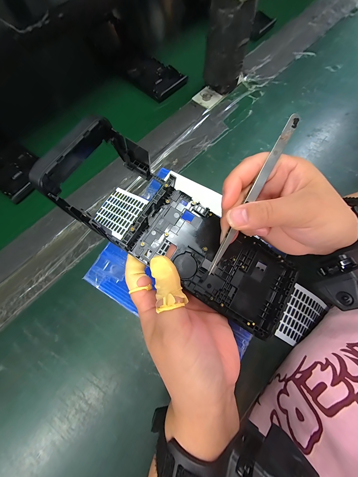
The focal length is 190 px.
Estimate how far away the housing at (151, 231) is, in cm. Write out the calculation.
Edges: (55, 145), (288, 302)
Actual size across the line of sight ≈ 24.3 cm
Size in the image = √((288 - 55)² + (302 - 145)²) = 281 px
Distance from the camera = focal length × actual size / size in the image = 190 × 24.3 / 281 = 16.4 cm
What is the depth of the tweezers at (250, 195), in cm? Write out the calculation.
Edges: (296, 114), (209, 274)
Actual size across the line of sight ≈ 14.2 cm
Size in the image = √((296 - 209)² + (274 - 114)²) = 182 px
Distance from the camera = focal length × actual size / size in the image = 190 × 14.2 / 182 = 14.8 cm
